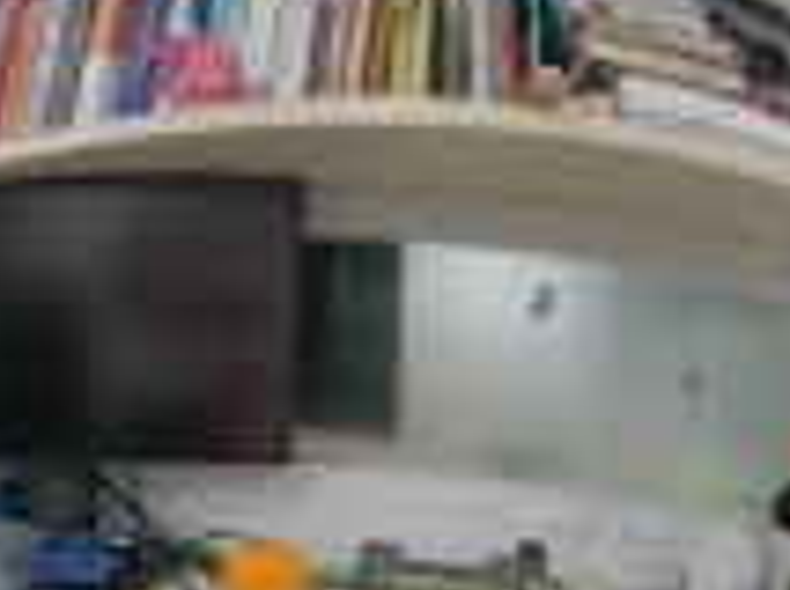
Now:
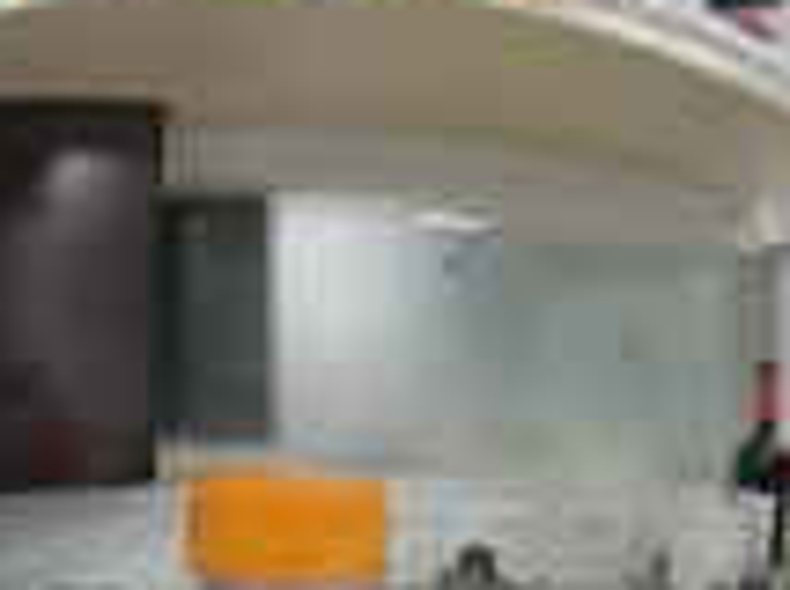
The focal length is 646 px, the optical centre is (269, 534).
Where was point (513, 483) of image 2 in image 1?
[571, 494]
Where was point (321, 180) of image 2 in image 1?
[437, 235]
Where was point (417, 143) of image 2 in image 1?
[513, 206]
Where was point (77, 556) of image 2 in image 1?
[232, 509]
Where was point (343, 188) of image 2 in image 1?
[451, 243]
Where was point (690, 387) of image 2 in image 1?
[748, 429]
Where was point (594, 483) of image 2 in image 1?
[647, 503]
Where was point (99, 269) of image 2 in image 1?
[256, 306]
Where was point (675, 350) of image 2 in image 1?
[736, 395]
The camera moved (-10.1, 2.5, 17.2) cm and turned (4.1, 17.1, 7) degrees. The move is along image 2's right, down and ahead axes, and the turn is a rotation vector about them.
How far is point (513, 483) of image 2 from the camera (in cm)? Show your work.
Match in image 1: (571, 494)
Lens distortion: too large to triangulate
Depth by eye ≈ 56.2 cm
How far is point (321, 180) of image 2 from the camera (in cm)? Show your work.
Match in image 1: (437, 235)
Lens distortion: too large to triangulate
Depth by eye ≈ 50.4 cm
